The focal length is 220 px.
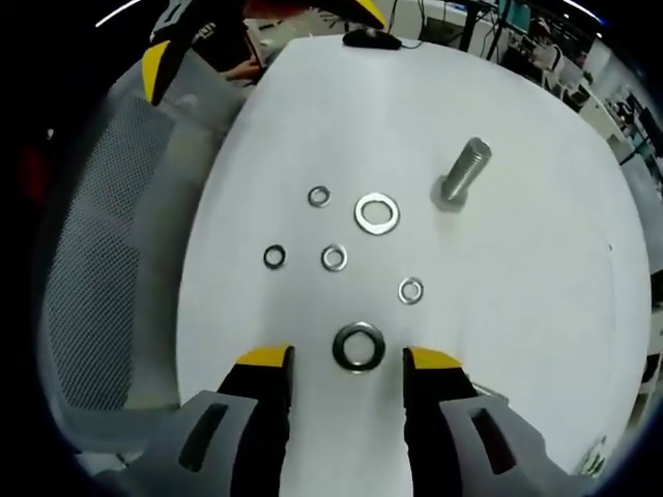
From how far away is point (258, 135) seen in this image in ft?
0.661

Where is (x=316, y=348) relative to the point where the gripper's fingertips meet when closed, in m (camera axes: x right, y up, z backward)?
(-0.020, -0.003, -0.015)

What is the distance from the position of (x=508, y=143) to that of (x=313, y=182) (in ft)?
0.804

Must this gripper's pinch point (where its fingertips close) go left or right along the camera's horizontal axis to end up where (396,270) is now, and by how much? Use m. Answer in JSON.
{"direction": "right", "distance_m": 0.036}

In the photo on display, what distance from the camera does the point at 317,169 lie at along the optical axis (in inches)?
7.13

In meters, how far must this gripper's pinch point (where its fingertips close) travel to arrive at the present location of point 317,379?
0.033

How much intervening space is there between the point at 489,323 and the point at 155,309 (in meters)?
0.290

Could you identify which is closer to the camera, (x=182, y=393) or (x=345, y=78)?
(x=182, y=393)

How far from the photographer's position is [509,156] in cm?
18.2

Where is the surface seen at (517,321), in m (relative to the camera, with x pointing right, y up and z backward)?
(0.150, -0.057, -0.134)

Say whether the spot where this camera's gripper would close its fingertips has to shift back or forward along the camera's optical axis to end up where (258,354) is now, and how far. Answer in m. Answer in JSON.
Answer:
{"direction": "back", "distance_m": 0.035}

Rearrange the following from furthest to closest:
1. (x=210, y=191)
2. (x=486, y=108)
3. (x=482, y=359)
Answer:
1. (x=486, y=108)
2. (x=210, y=191)
3. (x=482, y=359)

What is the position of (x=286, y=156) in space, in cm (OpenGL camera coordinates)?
(-5.0, 9.0, -18.8)

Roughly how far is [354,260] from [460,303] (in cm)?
8.6

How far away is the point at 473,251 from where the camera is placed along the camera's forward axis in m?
0.153

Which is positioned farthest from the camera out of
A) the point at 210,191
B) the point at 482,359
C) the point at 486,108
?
the point at 486,108

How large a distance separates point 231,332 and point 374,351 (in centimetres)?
10.6

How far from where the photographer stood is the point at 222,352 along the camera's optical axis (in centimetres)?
14.1

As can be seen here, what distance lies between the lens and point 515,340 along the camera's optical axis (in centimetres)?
13.0

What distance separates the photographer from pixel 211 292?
15.5cm

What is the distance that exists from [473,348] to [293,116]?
280 mm

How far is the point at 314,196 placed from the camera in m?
0.173

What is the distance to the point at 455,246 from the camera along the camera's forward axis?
155 mm

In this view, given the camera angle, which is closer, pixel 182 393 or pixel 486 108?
pixel 182 393

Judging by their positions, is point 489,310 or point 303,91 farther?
point 303,91

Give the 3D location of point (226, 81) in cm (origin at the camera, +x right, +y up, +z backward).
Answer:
(-15.3, 23.2, -19.8)

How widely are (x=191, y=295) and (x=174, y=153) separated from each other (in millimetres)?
152
